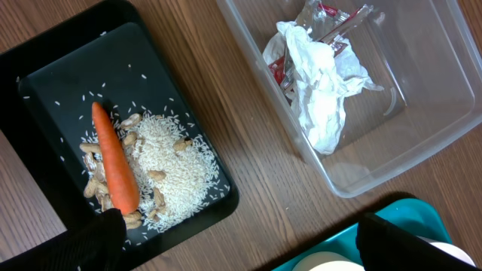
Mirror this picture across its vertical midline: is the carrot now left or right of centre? right
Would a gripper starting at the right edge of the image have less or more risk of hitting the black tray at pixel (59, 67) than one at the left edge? less
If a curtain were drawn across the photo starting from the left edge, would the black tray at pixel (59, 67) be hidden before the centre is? yes
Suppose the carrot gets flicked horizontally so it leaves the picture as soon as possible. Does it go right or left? left
